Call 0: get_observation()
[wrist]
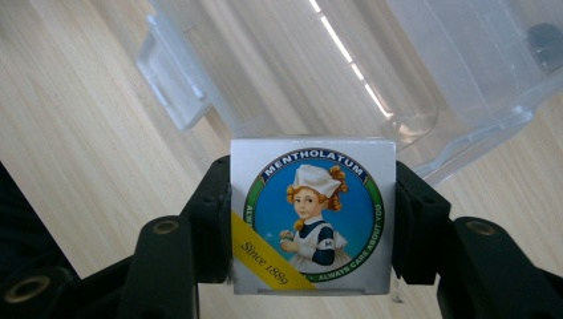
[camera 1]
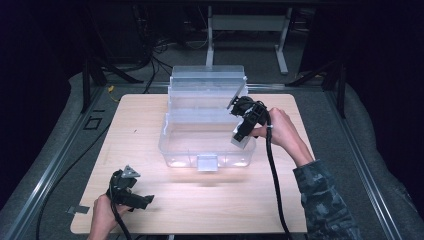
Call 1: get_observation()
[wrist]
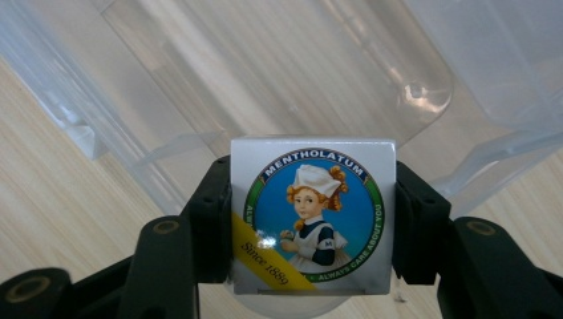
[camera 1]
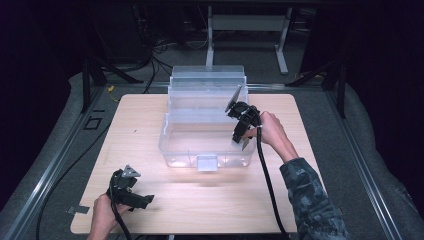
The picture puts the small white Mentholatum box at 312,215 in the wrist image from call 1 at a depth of 8.0 cm.
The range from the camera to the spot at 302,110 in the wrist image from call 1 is 21.8 cm.
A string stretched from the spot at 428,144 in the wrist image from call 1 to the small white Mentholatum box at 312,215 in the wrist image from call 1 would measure 17.8 cm.
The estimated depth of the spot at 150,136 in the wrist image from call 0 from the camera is 28.0 cm.
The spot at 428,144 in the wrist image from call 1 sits 22.2 cm from the camera.
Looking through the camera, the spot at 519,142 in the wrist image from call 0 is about 29.8 cm away.
